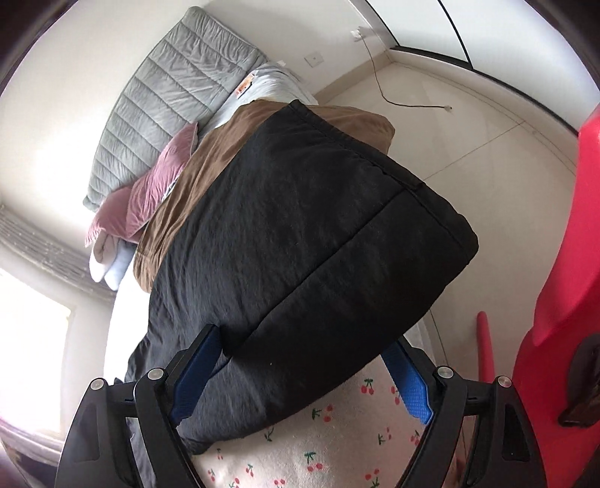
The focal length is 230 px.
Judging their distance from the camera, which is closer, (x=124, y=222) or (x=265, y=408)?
(x=265, y=408)

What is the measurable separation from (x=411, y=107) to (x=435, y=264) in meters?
1.07

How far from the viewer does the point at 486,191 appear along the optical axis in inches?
18.40

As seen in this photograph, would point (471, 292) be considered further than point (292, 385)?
Yes

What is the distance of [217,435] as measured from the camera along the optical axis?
0.373ft

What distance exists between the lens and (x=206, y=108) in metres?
1.05

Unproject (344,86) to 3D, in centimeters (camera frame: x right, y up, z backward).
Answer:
(29.3, 117.6, -118.2)

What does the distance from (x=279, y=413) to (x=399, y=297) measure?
0.07m

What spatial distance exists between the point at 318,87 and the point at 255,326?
1618 mm

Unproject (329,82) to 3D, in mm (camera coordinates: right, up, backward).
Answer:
(188, 1186, -1164)

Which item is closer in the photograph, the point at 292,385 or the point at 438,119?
the point at 292,385

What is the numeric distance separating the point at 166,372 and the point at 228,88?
1.43m

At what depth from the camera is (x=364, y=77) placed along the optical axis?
44.35 inches

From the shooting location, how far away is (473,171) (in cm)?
51.1

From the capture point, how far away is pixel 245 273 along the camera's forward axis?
10.7cm

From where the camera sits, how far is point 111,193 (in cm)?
128.1

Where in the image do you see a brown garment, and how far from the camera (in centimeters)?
(225,150), 31.8 centimeters

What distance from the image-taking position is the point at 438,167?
0.59m
